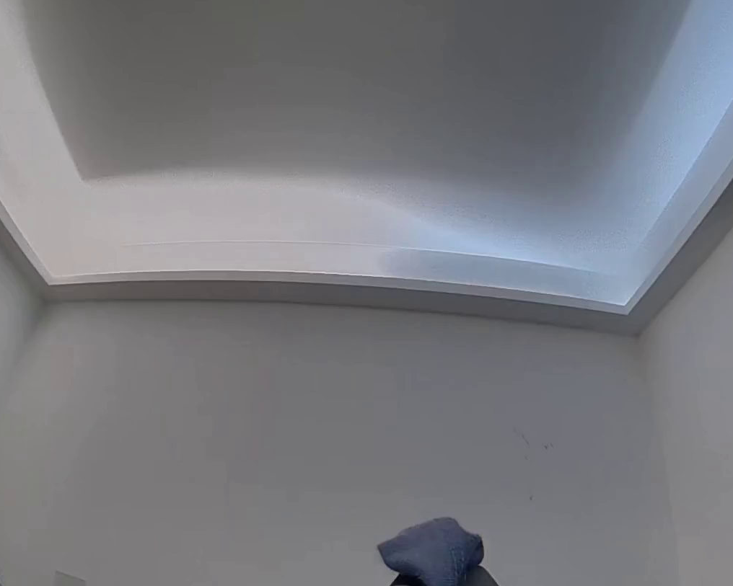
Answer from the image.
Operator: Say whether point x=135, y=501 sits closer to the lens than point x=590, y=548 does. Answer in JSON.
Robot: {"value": false}
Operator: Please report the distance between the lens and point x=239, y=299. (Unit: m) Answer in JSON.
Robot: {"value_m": 1.90}
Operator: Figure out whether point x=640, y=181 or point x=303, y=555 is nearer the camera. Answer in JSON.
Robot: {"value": "point x=303, y=555"}
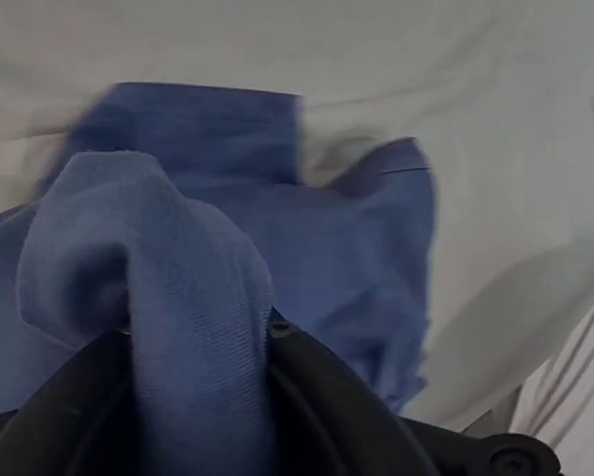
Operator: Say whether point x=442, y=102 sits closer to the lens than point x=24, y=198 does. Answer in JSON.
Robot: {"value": false}
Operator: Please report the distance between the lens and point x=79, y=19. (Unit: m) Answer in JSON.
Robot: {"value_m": 0.16}
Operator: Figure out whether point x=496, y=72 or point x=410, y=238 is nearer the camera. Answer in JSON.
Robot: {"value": "point x=410, y=238"}
